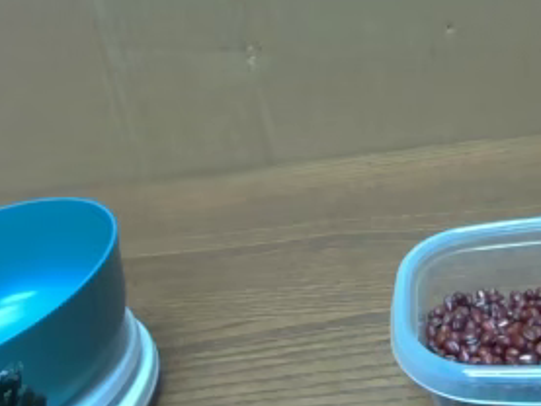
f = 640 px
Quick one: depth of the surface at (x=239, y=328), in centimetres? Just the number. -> 43.2
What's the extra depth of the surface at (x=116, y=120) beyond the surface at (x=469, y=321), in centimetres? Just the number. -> 36.9
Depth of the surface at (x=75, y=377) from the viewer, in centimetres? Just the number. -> 33.3
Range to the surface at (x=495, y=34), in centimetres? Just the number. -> 55.6
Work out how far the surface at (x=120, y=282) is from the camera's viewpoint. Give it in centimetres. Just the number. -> 36.2
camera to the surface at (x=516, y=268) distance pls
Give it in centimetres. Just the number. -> 33.3
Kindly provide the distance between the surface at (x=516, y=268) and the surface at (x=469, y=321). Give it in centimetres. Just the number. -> 4.5
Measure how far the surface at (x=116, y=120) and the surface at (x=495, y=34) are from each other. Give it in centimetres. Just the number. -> 39.3
